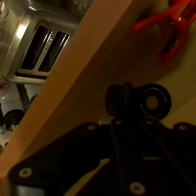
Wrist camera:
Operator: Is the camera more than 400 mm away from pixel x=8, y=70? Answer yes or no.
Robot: yes
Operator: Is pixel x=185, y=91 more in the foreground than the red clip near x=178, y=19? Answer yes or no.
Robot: no
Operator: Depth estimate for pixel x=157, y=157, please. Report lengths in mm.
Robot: ~107 mm
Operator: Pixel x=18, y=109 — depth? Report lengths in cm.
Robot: ~69.1 cm
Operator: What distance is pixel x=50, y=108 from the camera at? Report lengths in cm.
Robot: ~22.1 cm
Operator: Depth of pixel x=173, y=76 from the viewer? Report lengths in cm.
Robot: ~28.7 cm
